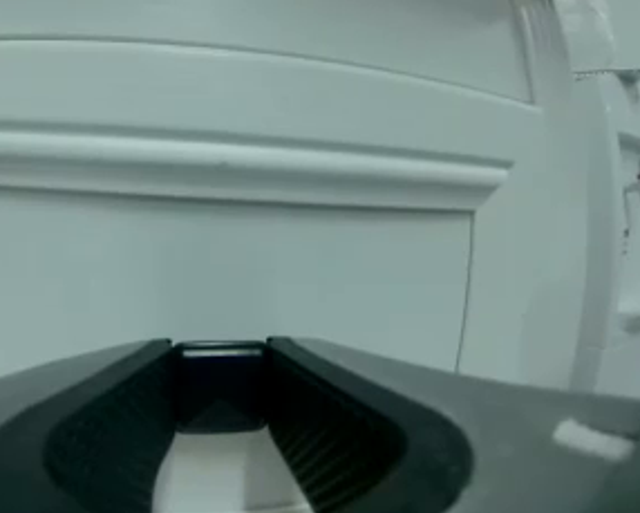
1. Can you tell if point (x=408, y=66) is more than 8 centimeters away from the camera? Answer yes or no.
yes
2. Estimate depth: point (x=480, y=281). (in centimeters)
approx. 16.4 centimeters
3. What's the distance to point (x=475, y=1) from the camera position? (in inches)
approx. 5.6 inches
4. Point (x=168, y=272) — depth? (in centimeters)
approx. 11.1 centimeters
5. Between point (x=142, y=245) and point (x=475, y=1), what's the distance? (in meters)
approx. 0.193 meters
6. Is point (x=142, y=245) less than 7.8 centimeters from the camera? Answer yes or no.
no
